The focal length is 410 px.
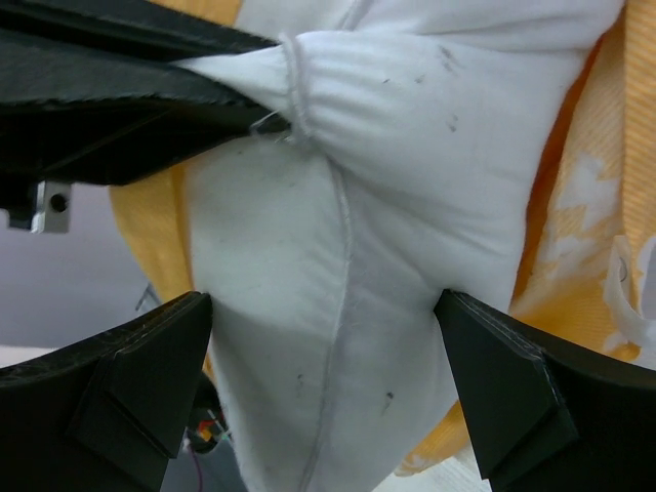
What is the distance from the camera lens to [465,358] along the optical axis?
0.12 meters

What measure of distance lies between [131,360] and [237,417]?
65mm

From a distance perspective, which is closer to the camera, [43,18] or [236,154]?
[43,18]

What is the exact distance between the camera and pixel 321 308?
0.420 feet

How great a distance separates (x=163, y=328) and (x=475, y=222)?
0.323 feet

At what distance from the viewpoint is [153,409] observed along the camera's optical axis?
10.2cm

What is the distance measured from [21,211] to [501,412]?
0.457 ft

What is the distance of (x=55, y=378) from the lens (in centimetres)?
6.7

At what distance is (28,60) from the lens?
7.3 cm

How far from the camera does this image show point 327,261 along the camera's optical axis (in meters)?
0.13

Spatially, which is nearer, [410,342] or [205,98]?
[205,98]

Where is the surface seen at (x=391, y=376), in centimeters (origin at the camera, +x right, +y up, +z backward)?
(2.3, -4.6, -14.2)

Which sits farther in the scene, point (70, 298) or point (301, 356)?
point (70, 298)

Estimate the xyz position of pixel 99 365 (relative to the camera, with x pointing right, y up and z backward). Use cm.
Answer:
(-4.5, -2.4, -7.9)

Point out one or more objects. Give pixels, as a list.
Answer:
- white pillow (400, 134)

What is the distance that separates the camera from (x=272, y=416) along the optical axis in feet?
0.46

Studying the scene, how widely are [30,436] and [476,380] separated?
0.339ft

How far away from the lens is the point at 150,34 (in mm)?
90
